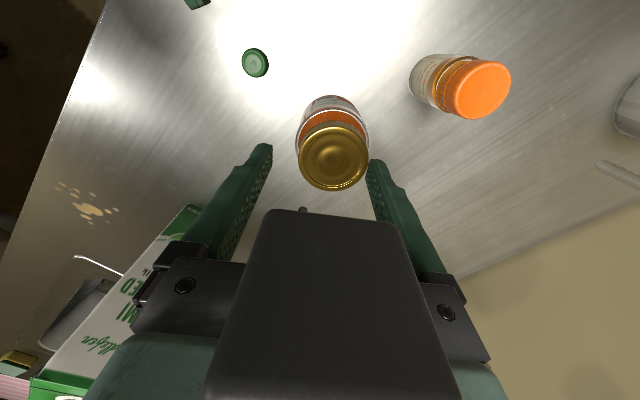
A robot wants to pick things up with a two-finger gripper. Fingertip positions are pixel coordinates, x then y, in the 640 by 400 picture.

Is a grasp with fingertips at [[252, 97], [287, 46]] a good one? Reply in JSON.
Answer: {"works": false, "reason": "slips"}

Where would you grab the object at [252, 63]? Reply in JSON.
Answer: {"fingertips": [[248, 34], [263, 87]]}

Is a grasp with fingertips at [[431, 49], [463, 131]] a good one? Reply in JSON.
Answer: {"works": true}

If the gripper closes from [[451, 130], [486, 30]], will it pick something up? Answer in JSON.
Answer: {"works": true}

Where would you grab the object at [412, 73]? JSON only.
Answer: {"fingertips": [[438, 123], [481, 41]]}

